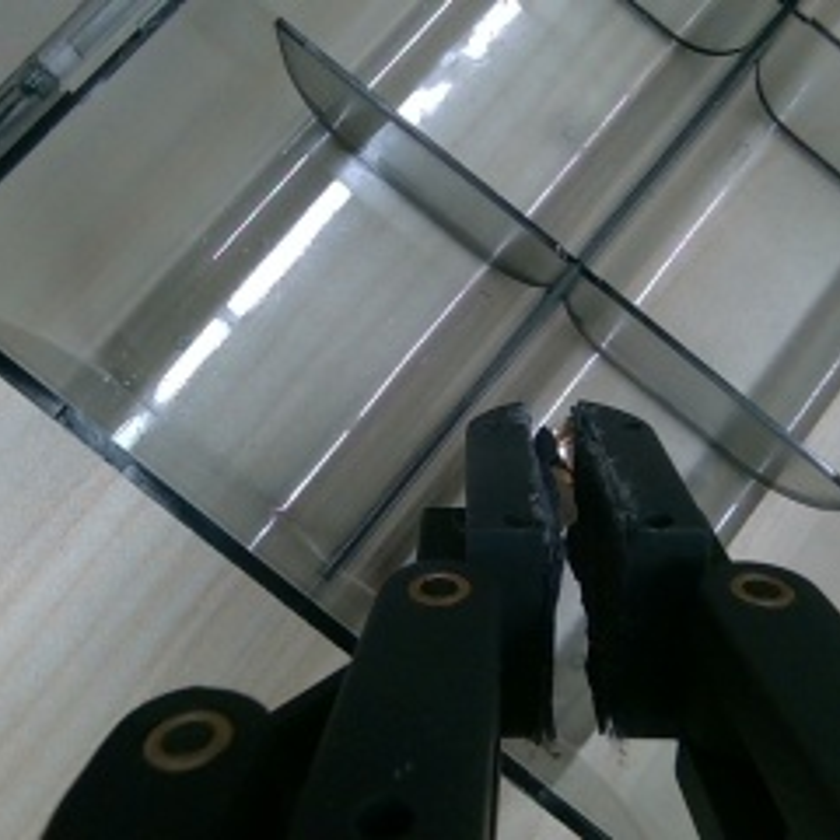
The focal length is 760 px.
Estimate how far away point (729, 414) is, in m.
0.126
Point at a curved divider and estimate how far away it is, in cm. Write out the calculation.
Pixel: (474, 215)
Edge pixels: (284, 59), (838, 509)
Apparent size = √((838 - 284)² + (509 - 59)²) = 714 px
Real size ≈ 12.0 cm
Distance = focal length × real size / apparent size = 760 × 12.0 / 714 = 12.8 cm
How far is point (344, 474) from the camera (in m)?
0.135
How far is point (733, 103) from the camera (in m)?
0.149
